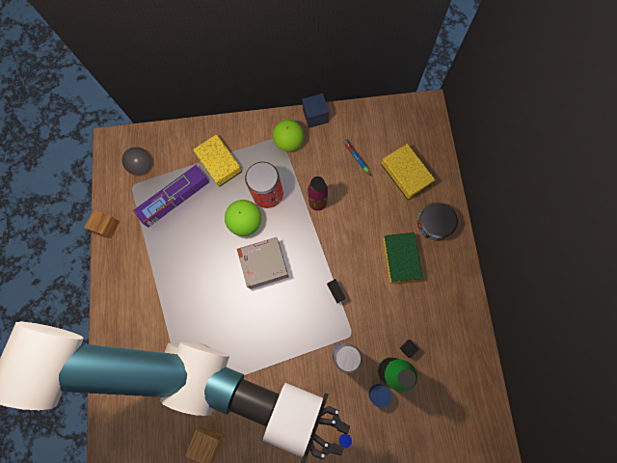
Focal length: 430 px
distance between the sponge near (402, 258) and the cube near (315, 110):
0.402 m
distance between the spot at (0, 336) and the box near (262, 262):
1.329 m
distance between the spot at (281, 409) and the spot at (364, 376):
0.319 m
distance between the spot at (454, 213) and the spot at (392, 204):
0.140 m
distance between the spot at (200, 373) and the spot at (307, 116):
0.637 m
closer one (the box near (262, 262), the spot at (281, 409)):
The spot at (281, 409)
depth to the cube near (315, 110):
1.013 m
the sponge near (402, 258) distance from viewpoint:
0.944 m
